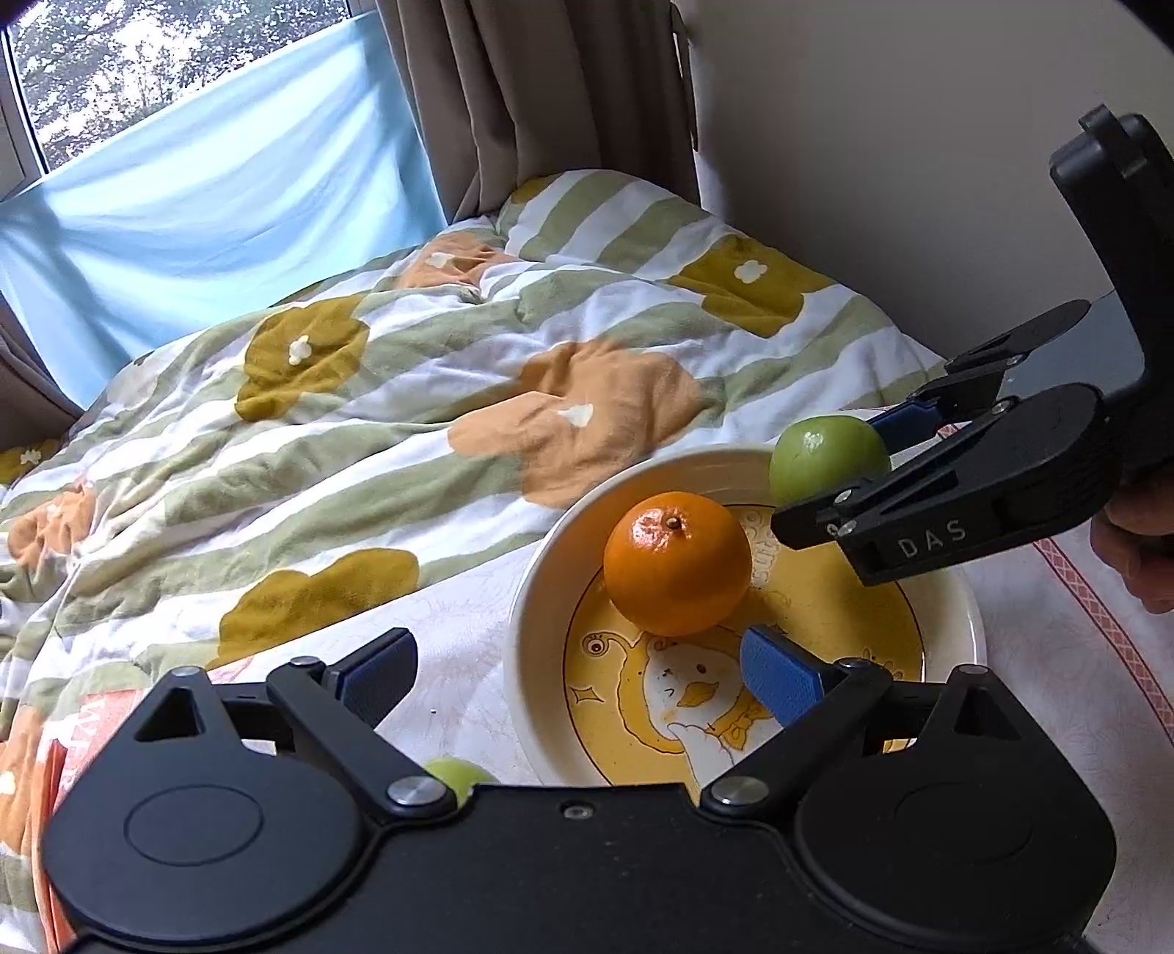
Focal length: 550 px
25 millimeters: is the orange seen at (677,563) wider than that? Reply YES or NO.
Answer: YES
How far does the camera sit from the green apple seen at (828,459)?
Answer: 20.1 centimeters
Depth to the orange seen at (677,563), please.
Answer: 20.9 centimeters
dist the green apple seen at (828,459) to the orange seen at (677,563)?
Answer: 7.4 centimeters
